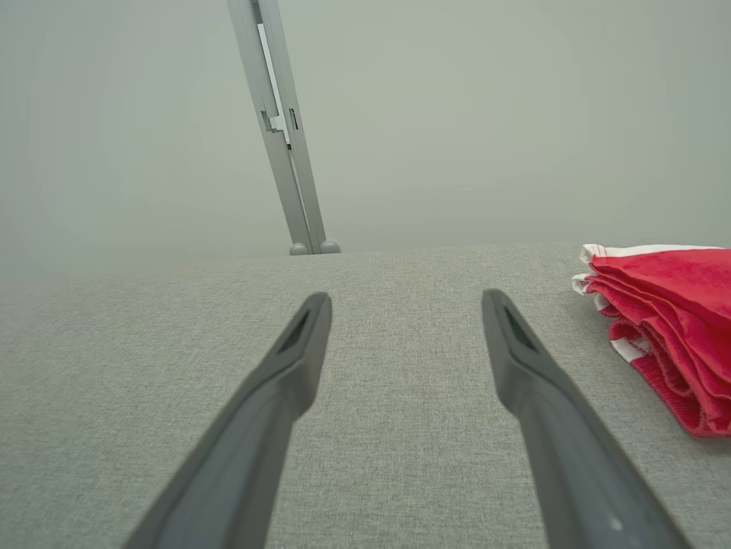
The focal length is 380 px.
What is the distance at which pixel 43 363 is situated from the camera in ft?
1.096

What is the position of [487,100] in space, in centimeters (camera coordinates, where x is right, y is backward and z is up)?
(21.2, -63.1, 30.0)

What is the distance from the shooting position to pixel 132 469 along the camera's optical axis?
231mm

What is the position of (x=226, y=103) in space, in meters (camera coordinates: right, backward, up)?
(-0.248, -0.686, 0.306)

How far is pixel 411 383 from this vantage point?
0.255m

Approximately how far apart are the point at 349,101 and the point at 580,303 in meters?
0.524

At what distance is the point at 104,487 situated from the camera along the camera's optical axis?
0.224 meters

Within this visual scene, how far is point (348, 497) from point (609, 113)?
0.726 metres

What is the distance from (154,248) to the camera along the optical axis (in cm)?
85.9

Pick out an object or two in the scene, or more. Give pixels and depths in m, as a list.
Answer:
- folded garment [721,336]: 0.184 m

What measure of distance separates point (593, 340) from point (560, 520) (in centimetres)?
25.3

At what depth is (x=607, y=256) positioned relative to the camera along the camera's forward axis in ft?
0.913

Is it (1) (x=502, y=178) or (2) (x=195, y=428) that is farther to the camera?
(1) (x=502, y=178)

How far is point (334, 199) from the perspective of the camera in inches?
29.79

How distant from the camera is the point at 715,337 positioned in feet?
0.615

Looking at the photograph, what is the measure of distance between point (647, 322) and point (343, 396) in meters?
0.197

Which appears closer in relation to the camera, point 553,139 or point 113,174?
point 553,139

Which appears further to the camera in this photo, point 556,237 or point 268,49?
point 556,237
